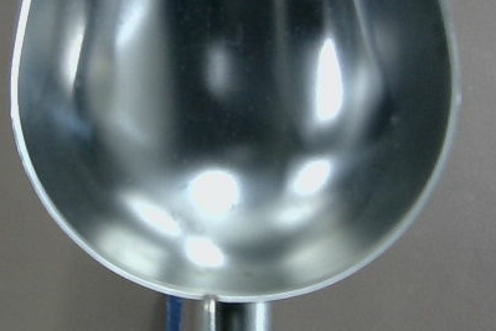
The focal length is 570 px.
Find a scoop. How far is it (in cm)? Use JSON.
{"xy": [234, 73], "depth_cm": 12.2}
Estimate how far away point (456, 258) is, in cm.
27.1
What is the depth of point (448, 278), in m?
0.27
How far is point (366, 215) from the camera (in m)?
0.10
